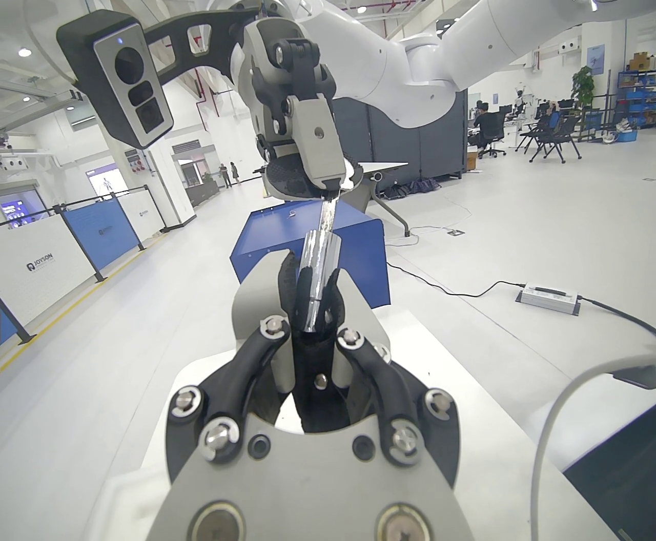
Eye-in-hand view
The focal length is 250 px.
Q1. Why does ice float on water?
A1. Ice floats because it is less dense than liquid water.

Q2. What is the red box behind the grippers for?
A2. The box behind the grippers is blue, not red, and its purpose isn't clear from the photo.

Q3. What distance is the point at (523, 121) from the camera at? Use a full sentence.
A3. The depth of the point at (523, 121) is 18.0 feet.

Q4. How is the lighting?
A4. Bright indoor lighting

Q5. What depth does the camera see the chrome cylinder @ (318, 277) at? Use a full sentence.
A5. The chrome cylinder @ (318, 277) is at a depth of 0.4 feet.

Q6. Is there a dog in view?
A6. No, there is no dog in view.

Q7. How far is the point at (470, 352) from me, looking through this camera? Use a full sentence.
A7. The point at (470, 352) appears at a camera distance of 3.9 feet.

